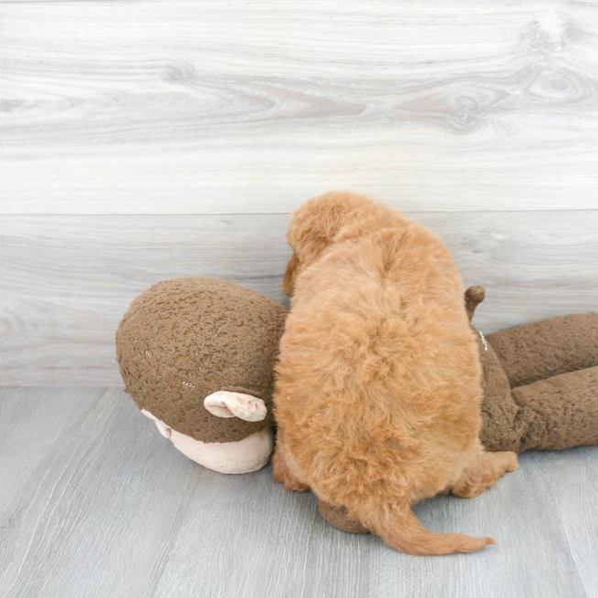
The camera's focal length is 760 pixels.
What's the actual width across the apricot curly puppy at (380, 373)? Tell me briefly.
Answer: Somewhere near 0.162 m.
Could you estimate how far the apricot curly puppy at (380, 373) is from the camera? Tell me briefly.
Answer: Estimated at 0.585 m.
